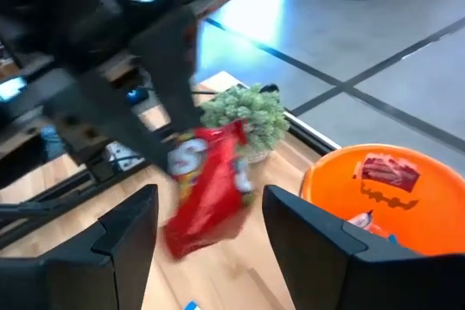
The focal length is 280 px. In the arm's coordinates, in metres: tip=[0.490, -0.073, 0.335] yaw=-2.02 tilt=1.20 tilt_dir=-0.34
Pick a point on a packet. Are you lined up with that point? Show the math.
Packet: pixel (206, 199)
Going straight down, the gripper lands at: (218, 200)
Gap right in the picture ≈ -0.002 m
Gap up in the picture ≈ -0.009 m
Picture right, in the arm's axes = (cos(yaw), sin(yaw)) = (cos(-2.02), sin(-2.02)) = (-0.434, -0.901)
Picture up, in the arm's axes = (-sin(yaw), cos(yaw)) = (0.901, -0.434)
Move = gap right × picture right + gap up × picture up = -0.002 × (-0.434, -0.901) + (-0.009) × (0.901, -0.434) = (-0.007, 0.006) m
Target = tip + move = (0.490, -0.073) + (-0.007, 0.006) = (0.483, -0.067) m
Length of the move = √((-0.007)² + 0.006²) = 0.009 m
Lined up (within 0.02 m)? 0.009 < 0.02, so yes
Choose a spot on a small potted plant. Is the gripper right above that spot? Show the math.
Small potted plant: pixel (249, 112)
Going straight down, the gripper lands at: (218, 200)
Gap right in the picture ≈ 0.034 m
Gap up in the picture ≈ 0.313 m
Picture right, in the arm's axes = (cos(yaw), sin(yaw)) = (cos(-2.02), sin(-2.02)) = (-0.434, -0.901)
Picture up, in the arm's axes = (-sin(yaw), cos(yaw)) = (0.901, -0.434)
Move = gap right × picture right + gap up × picture up = 0.034 × (-0.434, -0.901) + 0.313 × (0.901, -0.434) = (0.267, -0.166) m
Target = tip + move = (0.490, -0.073) + (0.267, -0.166) = (0.757, -0.239) m
Length of the move = √(0.267² + (-0.166)²) = 0.314 m
Lined up (within 0.02 m)? 0.314 ≥ 0.02, so no
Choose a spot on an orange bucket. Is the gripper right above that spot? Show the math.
Orange bucket: pixel (379, 193)
Going straight down, the gripper lands at: (218, 200)
Gap right in the picture ≈ 0.182 m
Gap up in the picture ≈ 0.177 m
Picture right, in the arm's axes = (cos(yaw), sin(yaw)) = (cos(-2.02), sin(-2.02)) = (-0.434, -0.901)
Picture up, in the arm's axes = (-sin(yaw), cos(yaw)) = (0.901, -0.434)
Move = gap right × picture right + gap up × picture up = 0.182 × (-0.434, -0.901) + 0.177 × (0.901, -0.434) = (0.080, -0.241) m
Target = tip + move = (0.490, -0.073) + (0.080, -0.241) = (0.570, -0.314) m
Length of the move = √(0.080² + (-0.241)²) = 0.254 m
Lined up (within 0.02 m)? 0.254 ≥ 0.02, so no
